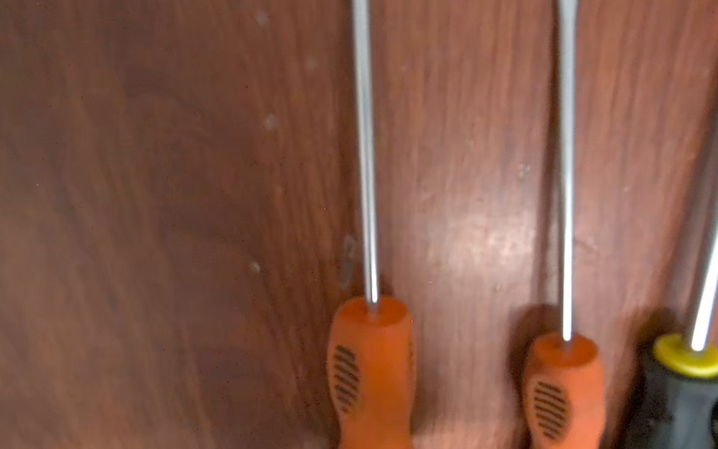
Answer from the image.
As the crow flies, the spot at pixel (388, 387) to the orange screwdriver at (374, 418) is 0.7 cm.
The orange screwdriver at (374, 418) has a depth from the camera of 8.2 cm.
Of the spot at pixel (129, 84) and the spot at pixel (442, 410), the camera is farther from the spot at pixel (442, 410).
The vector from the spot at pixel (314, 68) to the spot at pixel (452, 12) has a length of 2.5 cm.
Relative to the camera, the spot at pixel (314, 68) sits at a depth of 7.4 cm.
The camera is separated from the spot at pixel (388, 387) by 8.0 cm.
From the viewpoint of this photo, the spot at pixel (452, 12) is 7.2 cm away.
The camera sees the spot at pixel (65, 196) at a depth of 8.0 cm.
